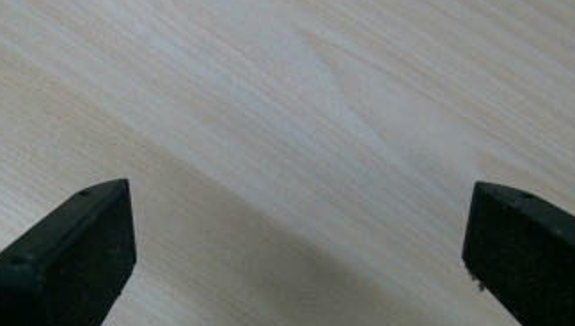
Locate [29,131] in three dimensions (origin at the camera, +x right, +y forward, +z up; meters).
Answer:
(-0.094, 0.135, 0.011)

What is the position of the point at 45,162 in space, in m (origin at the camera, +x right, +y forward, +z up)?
(-0.088, 0.134, 0.000)

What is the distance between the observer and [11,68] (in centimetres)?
13.9

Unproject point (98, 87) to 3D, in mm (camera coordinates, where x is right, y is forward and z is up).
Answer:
(-71, 142, 28)

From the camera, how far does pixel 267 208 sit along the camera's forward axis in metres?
0.14

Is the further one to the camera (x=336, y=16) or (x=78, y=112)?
(x=336, y=16)

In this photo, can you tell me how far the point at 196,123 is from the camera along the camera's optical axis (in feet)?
0.47

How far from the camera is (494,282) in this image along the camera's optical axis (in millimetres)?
89

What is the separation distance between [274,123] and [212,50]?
38mm

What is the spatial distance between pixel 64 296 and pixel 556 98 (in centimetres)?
18.8

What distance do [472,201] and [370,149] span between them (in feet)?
0.19

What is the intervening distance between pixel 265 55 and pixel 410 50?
6.0 centimetres

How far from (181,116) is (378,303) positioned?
10.0cm

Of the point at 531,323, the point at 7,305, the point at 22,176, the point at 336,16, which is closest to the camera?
the point at 7,305

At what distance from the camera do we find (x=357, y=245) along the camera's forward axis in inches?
5.65

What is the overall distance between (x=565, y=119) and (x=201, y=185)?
0.492ft

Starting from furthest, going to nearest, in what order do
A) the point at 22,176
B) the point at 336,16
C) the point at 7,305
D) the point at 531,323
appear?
the point at 336,16 > the point at 22,176 > the point at 531,323 > the point at 7,305

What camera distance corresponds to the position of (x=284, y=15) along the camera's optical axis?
0.16 meters

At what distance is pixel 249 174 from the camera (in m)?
0.14

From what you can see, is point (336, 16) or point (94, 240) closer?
point (94, 240)

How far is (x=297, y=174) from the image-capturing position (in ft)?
0.48

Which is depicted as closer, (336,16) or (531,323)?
(531,323)

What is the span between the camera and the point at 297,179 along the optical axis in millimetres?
145
